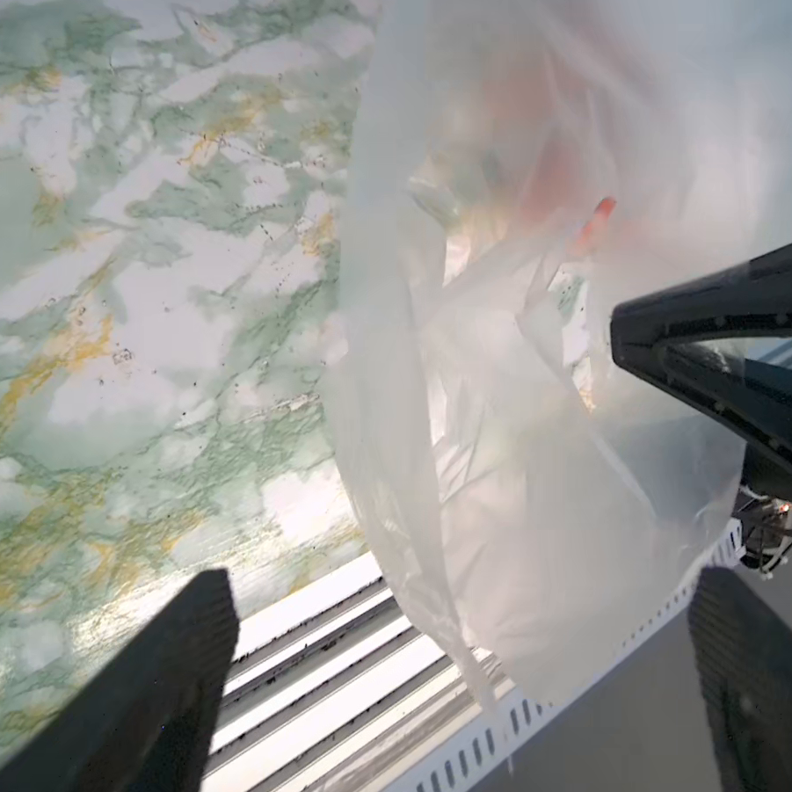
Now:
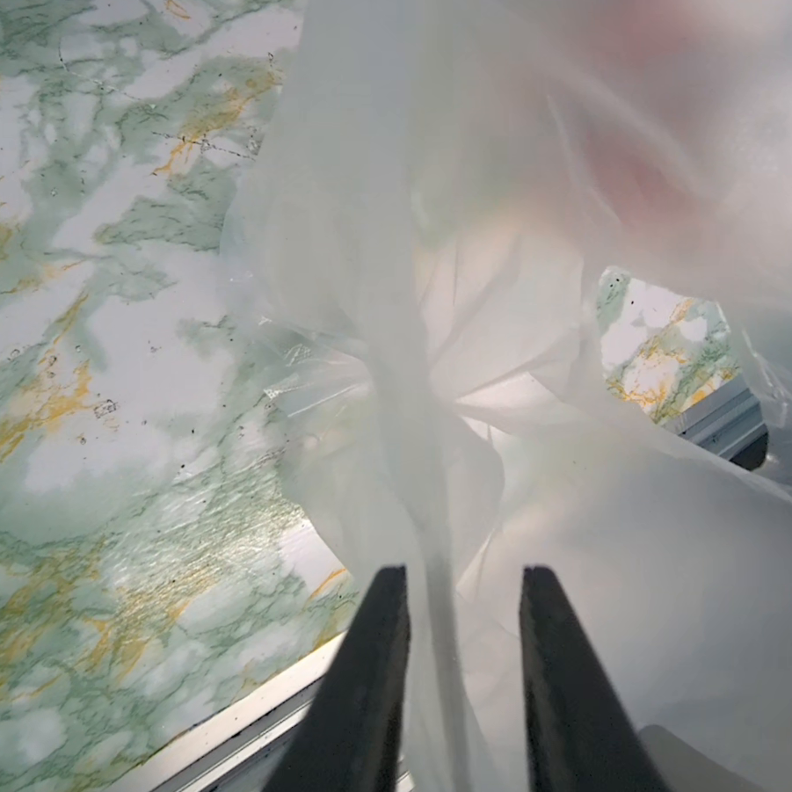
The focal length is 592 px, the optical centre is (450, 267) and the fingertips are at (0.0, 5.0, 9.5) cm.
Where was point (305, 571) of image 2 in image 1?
[284, 520]
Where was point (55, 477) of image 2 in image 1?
[75, 412]
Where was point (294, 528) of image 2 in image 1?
[276, 479]
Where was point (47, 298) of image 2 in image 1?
[82, 258]
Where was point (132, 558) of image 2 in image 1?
[134, 491]
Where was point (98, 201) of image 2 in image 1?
[131, 181]
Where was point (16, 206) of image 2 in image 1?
[63, 179]
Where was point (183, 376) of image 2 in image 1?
[190, 335]
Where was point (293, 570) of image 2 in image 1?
[273, 518]
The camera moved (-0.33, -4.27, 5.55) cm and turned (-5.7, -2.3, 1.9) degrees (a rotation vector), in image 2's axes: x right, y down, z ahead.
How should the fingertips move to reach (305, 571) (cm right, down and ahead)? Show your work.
Same point in image 1: (284, 520)
Lens distortion: small
Without the rotation = (284, 520) rotated by (5.7, 2.3, -1.9) degrees = (322, 456)
Disparity in y = 456 − 571 = -115 px
Pixels from centre = 456 − 267 = 189 px
Depth = (focal length × move down − pixels from centre × move ahead) ÷ disparity = (592 × (-4.27) − 189 × 5.55) ÷ (-115) = (-2527.84 − 1048.95) ÷ (-115) = -3576.79 ÷ (-115) = 31.1 cm
Right of the camera ≈ -7.7 cm
Down from the camera ≈ 15.1 cm
From the fingertips = (right, down, depth) − fingertips = (-7.7, 15.1, 31.1) − (0.0, 5.0, 9.5) = (-7.7, 10.1, 21.6) cm
Is that point where the fingertips would close? no
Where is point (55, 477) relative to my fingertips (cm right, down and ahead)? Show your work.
Same point in image 1: (75, 412)
Lens distortion: small
Without the rotation = (75, 412) rotated by (5.7, 2.3, -1.9) degrees = (118, 360)
Disparity in y = 360 − 477 = -117 px
Pixels from centre = 360 − 267 = 93 px
Depth = (focal length × move down − pixels from centre × move ahead) ÷ disparity = (592 × (-4.27) − 93 × 5.55) ÷ (-117) = (-2527.84 − 516.15) ÷ (-117) = -3043.99 ÷ (-117) = 26.0 cm
Right of the camera ≈ -17.4 cm
Down from the camera ≈ 8.8 cm
From the fingertips = (right, down, depth) − fingertips = (-17.4, 8.8, 26.0) − (0.0, 5.0, 9.5) = (-17.4, 3.8, 16.5) cm
Is that point where the fingertips would close? no
